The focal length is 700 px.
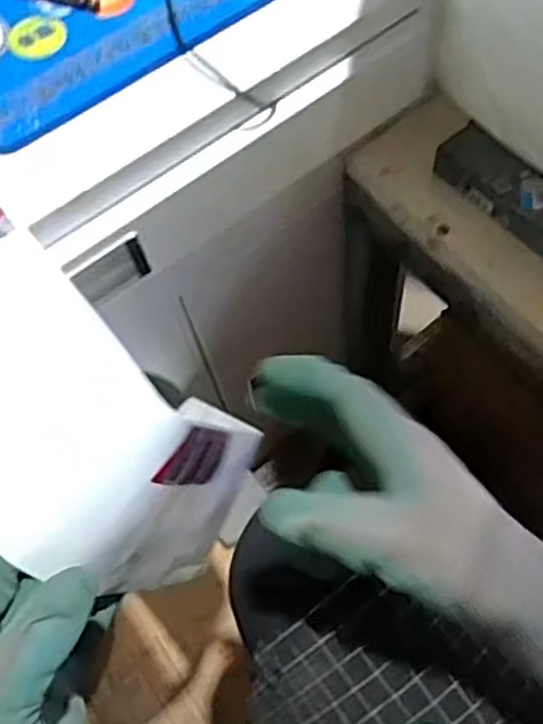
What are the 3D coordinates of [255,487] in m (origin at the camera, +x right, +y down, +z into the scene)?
(-0.017, 0.158, 0.869)

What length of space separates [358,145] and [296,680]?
39.0 cm

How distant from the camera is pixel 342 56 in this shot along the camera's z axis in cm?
47.3

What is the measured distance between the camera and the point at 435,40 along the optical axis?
51.7 centimetres

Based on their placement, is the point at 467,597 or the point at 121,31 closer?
the point at 467,597

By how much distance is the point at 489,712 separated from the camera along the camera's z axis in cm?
34.7

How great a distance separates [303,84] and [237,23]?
55 mm

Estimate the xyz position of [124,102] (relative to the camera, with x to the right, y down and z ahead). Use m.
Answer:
(-0.085, -0.152, 0.443)

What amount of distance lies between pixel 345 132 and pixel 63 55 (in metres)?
0.190

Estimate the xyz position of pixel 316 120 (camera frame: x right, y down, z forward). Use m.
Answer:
(0.034, -0.166, 0.497)

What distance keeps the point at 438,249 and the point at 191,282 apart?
0.627 ft

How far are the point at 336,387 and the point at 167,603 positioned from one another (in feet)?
1.938

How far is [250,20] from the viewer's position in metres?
0.471

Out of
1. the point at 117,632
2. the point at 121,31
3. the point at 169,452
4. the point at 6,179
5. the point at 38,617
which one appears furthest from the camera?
the point at 117,632

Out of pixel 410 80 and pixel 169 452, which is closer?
pixel 169 452

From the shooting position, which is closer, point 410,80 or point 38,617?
point 38,617

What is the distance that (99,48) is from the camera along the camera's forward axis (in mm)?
461

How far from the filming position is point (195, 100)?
43.8 cm

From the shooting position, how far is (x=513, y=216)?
50.2cm

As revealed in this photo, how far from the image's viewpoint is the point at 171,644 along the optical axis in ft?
2.685

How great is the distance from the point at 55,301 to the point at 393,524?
0.679 ft

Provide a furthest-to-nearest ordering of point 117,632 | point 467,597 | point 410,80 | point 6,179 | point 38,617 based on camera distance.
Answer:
point 117,632 → point 410,80 → point 6,179 → point 38,617 → point 467,597

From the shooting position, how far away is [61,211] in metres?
0.407
